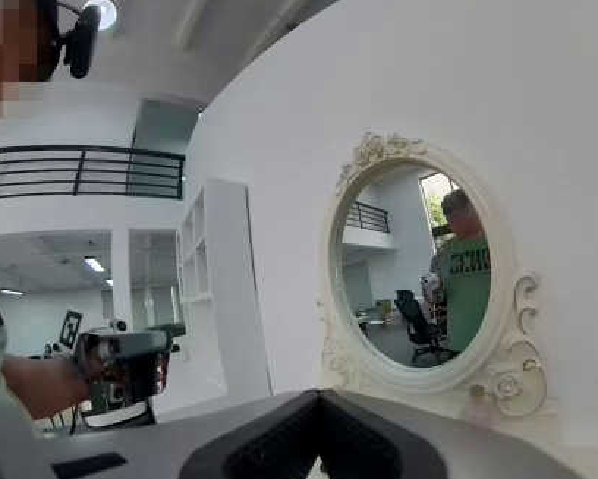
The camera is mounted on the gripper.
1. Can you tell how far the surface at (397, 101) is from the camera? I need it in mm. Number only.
591
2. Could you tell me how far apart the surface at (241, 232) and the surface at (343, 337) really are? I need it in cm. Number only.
87.4
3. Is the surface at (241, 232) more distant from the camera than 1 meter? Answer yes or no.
yes
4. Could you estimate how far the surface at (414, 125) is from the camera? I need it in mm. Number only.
549
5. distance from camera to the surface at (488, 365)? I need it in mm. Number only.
318
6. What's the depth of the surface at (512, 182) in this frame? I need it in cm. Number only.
35.9
